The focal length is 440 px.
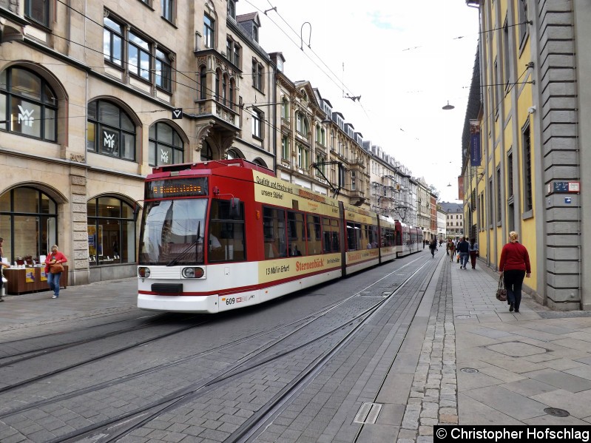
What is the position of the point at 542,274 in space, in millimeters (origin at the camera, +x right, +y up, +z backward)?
(5662, -1221, -10027)

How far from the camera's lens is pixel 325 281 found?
15.7 metres

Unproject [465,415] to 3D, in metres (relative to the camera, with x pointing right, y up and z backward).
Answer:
(1.53, -1.74, -3.92)

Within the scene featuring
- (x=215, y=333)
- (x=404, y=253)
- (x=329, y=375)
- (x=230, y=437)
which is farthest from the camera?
(x=404, y=253)

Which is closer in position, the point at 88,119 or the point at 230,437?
the point at 230,437

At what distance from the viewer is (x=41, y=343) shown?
720cm

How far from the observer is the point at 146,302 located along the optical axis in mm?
8822

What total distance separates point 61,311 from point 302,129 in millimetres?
33385

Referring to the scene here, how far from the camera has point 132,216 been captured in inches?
770

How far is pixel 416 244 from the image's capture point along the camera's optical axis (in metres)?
51.4

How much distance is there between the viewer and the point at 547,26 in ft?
30.7

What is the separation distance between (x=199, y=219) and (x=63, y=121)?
10.1m

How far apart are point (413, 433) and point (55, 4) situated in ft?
58.0

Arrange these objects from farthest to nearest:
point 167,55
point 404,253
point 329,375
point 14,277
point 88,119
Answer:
point 404,253 → point 167,55 → point 88,119 → point 14,277 → point 329,375

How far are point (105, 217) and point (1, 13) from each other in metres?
7.95

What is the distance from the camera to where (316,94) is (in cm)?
4781

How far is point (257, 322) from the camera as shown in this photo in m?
8.94

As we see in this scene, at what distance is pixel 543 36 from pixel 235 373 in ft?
31.4

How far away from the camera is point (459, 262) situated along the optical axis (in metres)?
29.1

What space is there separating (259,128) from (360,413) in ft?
94.0

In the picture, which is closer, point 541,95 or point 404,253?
point 541,95

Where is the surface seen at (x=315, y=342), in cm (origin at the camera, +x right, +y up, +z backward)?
(33, -197, -716)

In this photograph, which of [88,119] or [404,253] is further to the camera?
[404,253]
